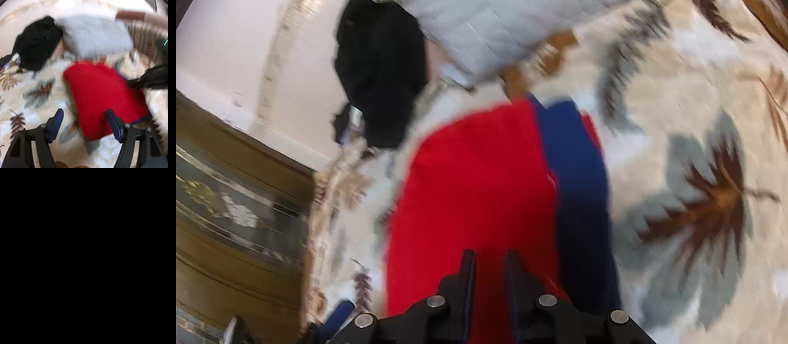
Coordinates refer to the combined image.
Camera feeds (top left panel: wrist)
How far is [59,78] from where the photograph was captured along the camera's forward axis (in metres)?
0.312

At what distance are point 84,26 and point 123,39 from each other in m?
0.323

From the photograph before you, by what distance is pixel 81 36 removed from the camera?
15.03 inches

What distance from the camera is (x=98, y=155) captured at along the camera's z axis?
0.363 ft

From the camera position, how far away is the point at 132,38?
20.52 inches

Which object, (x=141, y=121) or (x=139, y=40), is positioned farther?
(x=139, y=40)

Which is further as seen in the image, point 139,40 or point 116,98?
point 139,40

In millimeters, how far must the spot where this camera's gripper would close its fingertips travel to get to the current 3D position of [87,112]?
14

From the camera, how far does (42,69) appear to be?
1.202ft

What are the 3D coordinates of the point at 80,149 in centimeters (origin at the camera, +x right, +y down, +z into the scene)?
(-0.7, 13.6, 12.3)

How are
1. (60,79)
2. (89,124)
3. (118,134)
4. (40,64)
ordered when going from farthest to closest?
(40,64), (60,79), (89,124), (118,134)

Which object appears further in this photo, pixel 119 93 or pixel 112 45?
pixel 112 45

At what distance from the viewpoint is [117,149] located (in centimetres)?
11.7

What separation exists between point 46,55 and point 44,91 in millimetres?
271

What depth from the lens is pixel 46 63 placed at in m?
0.416

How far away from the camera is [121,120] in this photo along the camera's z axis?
0.080 meters

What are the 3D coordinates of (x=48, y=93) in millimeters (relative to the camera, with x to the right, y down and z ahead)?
(-120, 31, 248)

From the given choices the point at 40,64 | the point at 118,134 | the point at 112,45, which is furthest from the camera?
the point at 112,45

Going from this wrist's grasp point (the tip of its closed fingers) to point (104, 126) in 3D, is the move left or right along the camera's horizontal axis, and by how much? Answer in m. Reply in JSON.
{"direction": "right", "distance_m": 0.033}

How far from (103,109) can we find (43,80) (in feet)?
0.906

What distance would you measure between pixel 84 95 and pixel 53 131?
0.102 meters

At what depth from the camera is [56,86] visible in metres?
0.276

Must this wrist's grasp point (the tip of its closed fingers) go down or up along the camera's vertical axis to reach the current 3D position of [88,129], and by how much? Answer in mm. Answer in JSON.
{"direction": "down", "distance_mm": 35}

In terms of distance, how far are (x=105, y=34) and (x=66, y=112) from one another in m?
0.512

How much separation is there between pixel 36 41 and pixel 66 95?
403 mm

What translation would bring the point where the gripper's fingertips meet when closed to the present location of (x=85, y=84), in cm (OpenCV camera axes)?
(0.2, -4.2, 5.1)

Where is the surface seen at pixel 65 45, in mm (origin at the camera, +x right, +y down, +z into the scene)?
(-120, -251, 467)
